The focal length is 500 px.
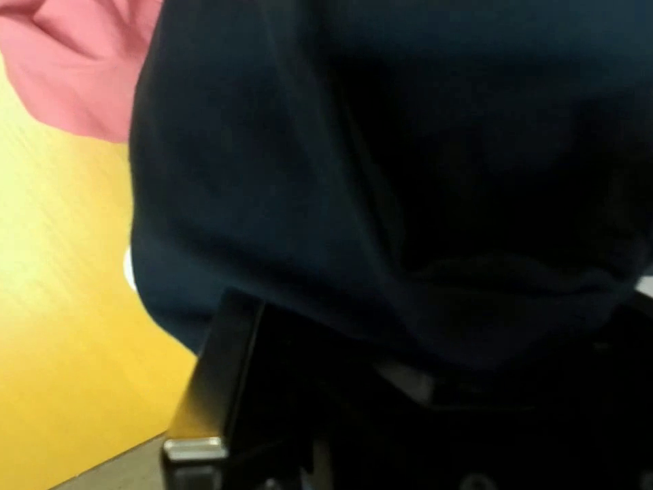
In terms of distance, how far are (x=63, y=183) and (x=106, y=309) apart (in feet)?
0.400

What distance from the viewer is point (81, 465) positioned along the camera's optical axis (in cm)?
54.8

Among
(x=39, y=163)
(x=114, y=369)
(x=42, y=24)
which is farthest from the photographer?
(x=114, y=369)

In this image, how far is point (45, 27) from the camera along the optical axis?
345 millimetres

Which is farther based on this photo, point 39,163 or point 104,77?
point 39,163

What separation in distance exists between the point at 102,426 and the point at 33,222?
0.222 m

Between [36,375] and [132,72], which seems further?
[36,375]

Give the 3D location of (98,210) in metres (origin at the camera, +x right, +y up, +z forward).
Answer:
(-0.195, 0.030, 0.445)

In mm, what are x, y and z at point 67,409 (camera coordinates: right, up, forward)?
(-259, -165, 521)

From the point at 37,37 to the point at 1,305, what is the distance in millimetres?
256

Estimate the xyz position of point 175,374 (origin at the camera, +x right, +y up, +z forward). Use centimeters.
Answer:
(-14.9, -12.9, 50.8)

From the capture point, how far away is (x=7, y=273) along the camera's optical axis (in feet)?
1.527

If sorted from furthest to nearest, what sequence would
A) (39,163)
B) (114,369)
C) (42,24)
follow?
(114,369), (39,163), (42,24)

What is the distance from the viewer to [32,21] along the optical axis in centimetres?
34.4

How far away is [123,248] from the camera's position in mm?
459

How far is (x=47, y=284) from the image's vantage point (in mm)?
470

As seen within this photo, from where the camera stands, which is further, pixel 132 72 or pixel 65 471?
pixel 65 471

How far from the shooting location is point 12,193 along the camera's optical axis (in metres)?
0.438

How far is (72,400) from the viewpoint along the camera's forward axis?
20.37 inches

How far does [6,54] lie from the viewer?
0.350 meters

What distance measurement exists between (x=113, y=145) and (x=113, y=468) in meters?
0.344

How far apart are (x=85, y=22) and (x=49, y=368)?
32.8 cm
